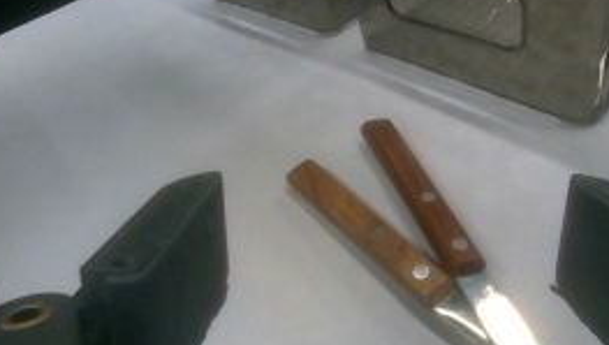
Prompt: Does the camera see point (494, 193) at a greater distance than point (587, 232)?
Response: yes

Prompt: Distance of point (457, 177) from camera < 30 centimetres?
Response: yes

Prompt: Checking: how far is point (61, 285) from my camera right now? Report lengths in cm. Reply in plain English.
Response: I'd say 24.1 centimetres.

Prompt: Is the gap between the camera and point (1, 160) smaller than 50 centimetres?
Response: yes

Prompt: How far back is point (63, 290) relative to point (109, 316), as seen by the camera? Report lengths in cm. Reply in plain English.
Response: Depth difference is 17.2 centimetres.

